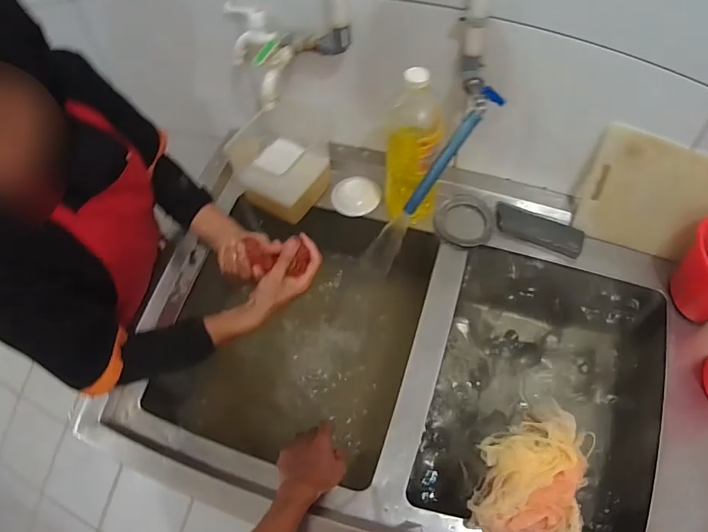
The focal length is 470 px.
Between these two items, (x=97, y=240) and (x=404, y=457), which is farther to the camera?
(x=404, y=457)

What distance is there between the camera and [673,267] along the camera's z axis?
73.5 cm

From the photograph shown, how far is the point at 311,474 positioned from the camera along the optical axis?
602mm

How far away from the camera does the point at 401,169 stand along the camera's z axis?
28.81 inches

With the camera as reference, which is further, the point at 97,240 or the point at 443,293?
the point at 443,293

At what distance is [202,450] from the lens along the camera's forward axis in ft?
2.134

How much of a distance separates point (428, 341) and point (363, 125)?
0.403 m

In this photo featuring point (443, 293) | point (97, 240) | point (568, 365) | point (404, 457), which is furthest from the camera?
point (568, 365)

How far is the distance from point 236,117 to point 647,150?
30.94 inches

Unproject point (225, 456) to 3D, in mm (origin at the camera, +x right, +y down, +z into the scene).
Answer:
(-189, 275, 631)

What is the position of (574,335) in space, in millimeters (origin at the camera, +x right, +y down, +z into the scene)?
(449, 141, 883)

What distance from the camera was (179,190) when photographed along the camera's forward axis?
2.444ft

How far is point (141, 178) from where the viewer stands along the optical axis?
635 mm

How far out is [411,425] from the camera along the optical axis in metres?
0.664

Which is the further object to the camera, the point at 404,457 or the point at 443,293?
the point at 443,293

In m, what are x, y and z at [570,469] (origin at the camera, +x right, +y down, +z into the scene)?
(0.269, 0.254, 0.506)

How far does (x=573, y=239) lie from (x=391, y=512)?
1.851 feet

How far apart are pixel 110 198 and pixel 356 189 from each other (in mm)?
444

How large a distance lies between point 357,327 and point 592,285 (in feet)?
1.541

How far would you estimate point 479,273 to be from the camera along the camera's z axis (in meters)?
0.993

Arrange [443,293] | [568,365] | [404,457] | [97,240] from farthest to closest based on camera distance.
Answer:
[568,365] > [443,293] > [404,457] > [97,240]

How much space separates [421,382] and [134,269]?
1.543ft

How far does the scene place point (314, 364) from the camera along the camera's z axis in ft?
2.896
